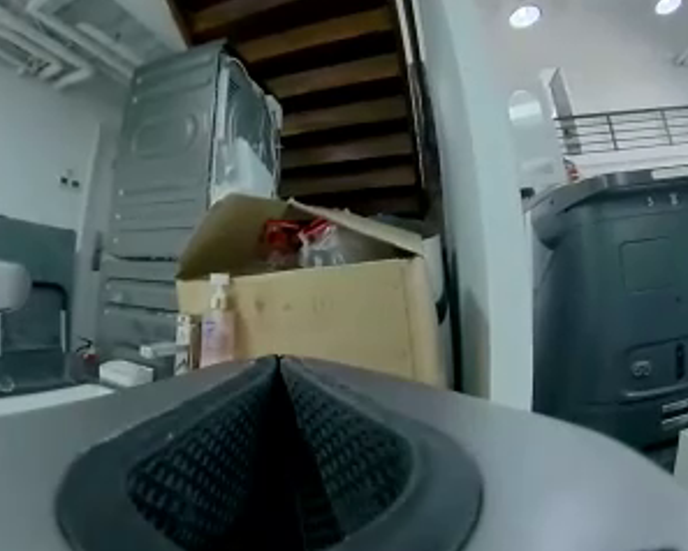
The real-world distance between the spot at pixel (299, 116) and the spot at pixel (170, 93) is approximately 111.4 centimetres.
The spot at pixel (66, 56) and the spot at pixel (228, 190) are 180.2 centimetres apart.
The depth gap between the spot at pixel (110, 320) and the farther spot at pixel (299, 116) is 95.5 centimetres.
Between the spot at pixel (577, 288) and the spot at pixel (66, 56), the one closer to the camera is the spot at pixel (577, 288).
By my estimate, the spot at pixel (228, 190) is 113.1 centimetres from the camera.
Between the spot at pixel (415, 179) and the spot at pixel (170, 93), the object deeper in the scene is the spot at pixel (415, 179).
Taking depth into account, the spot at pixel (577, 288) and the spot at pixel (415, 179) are 157.5 centimetres apart.
